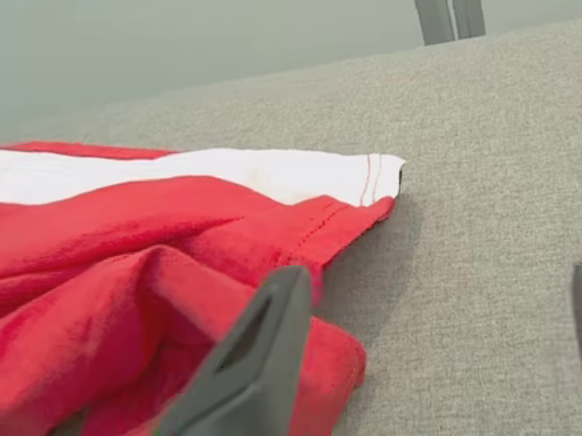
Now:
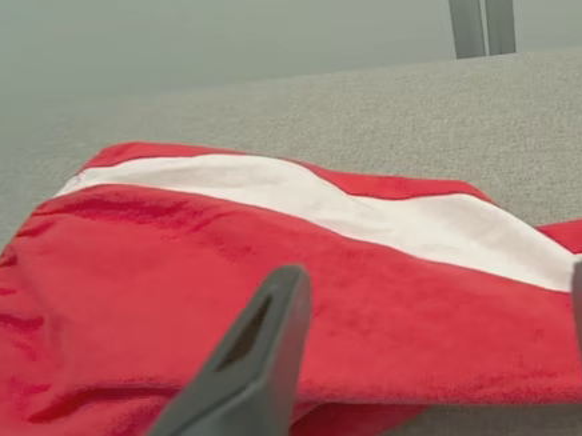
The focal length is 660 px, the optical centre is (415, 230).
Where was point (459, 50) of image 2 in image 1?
[426, 35]
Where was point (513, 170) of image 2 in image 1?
[476, 177]
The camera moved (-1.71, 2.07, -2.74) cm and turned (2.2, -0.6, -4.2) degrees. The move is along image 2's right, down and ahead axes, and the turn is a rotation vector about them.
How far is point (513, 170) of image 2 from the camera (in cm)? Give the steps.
In image 1: (476, 177)
Lens distortion: small
Corrected for the turn = (476, 177) rotated by (-2.2, 0.6, 4.2) degrees = (486, 207)
Disparity in y = 207 - 170 = 37 px
Pixels from centre = 207 - 230 = -23 px
Depth = (focal length × move down - pixels from centre × move ahead) / disparity = (660 × 2.07 - (-23) × (-2.74)) / 37 = (1366.2 - 63.02) / 37 = 1303.18 / 37 = 35.2 cm
